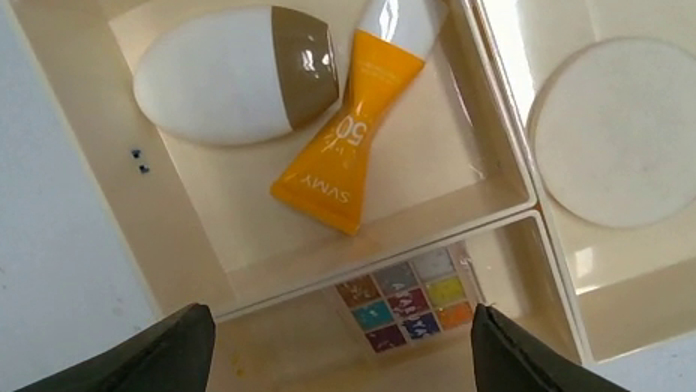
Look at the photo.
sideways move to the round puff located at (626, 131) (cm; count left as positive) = -12.6
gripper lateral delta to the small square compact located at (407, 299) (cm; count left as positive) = -2.6
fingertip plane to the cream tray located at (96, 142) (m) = 0.110
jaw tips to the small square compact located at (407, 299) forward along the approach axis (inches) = 3.3
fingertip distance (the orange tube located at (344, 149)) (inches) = 5.2
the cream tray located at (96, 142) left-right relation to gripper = left
